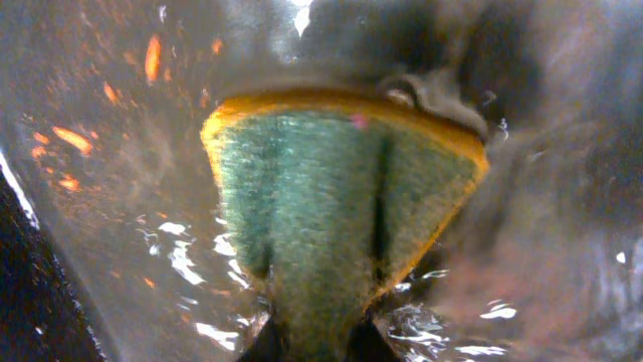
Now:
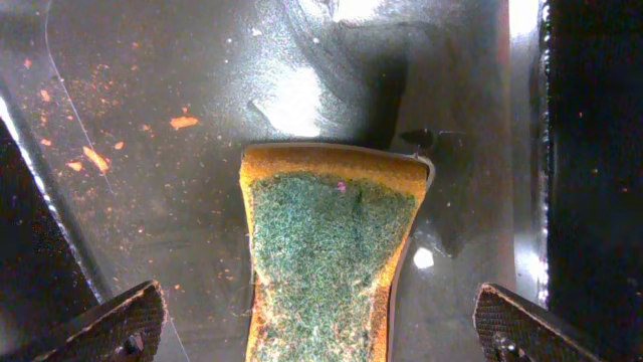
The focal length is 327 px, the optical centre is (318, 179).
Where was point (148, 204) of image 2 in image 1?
[119, 185]
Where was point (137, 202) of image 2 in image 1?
[105, 182]
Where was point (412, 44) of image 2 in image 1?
out of view
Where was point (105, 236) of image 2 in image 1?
[71, 223]
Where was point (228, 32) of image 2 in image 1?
out of view
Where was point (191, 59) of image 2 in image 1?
out of view
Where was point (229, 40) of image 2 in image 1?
out of view
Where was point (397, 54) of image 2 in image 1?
out of view
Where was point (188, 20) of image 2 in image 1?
out of view
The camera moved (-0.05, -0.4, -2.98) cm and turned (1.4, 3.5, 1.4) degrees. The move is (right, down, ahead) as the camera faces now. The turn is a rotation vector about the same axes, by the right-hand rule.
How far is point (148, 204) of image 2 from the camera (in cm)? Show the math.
Match in image 1: (119, 185)
Lens distortion: small
Corrected for the turn = (119, 185) rotated by (-1.4, -3.5, -1.4) degrees = (91, 199)
Disparity in x = 91 - 148 = -57 px
Pixels from centre = 91 - 318 = -227 px
Depth = (focal length · move right - pixels from centre · move ahead) / disparity = (327 · (-0.05) - (-227) · (-2.98)) / (-57) = (-16.35 - 676.46) / (-57) = -692.81 / (-57) = 12.2 cm
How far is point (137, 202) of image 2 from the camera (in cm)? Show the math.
Match in image 1: (105, 182)
Lens distortion: small
Corrected for the turn = (105, 182) rotated by (-1.4, -3.5, -1.4) degrees = (75, 196)
Disparity in x = 75 - 137 = -62 px
Pixels from centre = 75 - 318 = -243 px
Depth = (focal length · move right - pixels from centre · move ahead) / disparity = (327 · (-0.05) - (-243) · (-2.98)) / (-62) = (-16.35 - 724.14) / (-62) = -740.49 / (-62) = 11.9 cm
